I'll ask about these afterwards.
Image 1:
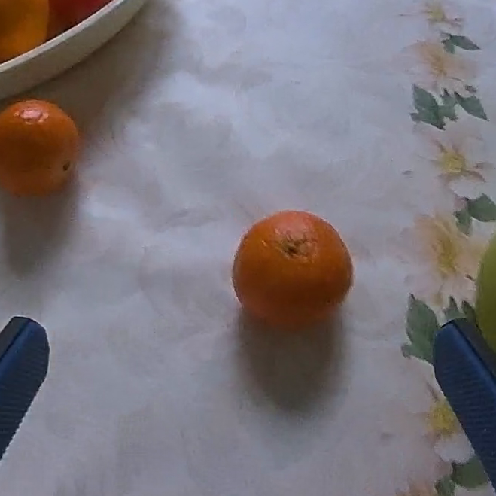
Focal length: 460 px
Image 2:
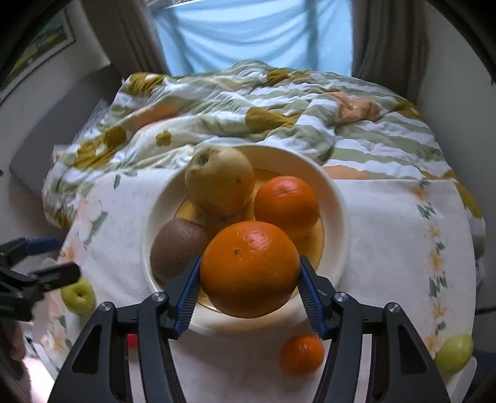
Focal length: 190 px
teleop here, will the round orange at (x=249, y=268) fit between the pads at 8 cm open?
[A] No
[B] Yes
B
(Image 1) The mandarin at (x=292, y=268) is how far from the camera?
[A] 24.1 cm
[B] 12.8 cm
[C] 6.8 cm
B
